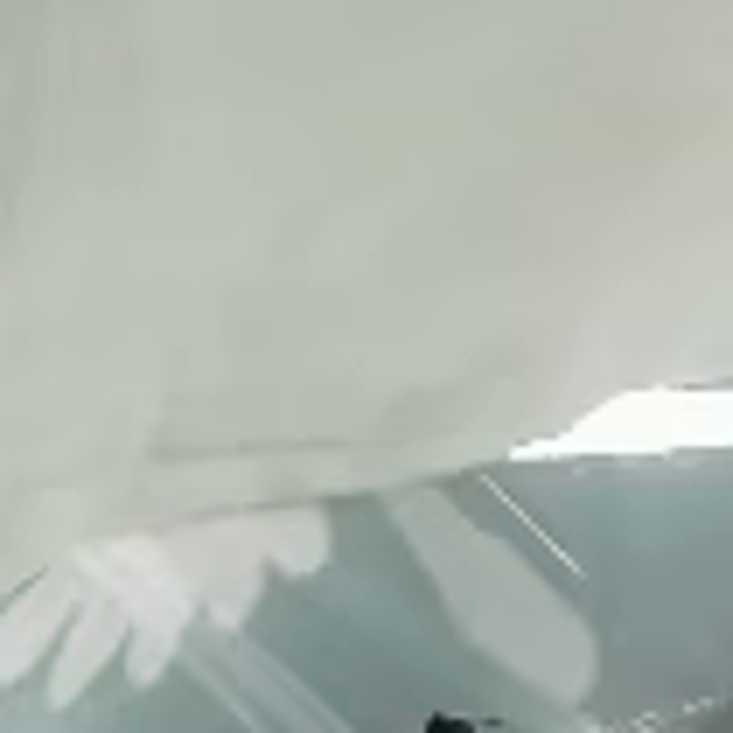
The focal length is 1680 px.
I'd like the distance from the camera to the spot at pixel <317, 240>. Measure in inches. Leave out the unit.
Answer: 10.6
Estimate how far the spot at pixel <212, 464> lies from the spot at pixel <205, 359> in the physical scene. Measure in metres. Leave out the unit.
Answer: 0.023
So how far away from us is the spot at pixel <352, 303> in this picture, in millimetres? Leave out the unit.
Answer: 284
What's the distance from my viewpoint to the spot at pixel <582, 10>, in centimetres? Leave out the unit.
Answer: 29.2
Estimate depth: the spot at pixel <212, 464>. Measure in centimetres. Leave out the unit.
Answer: 27.8
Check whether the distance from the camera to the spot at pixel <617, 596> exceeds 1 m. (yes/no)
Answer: no
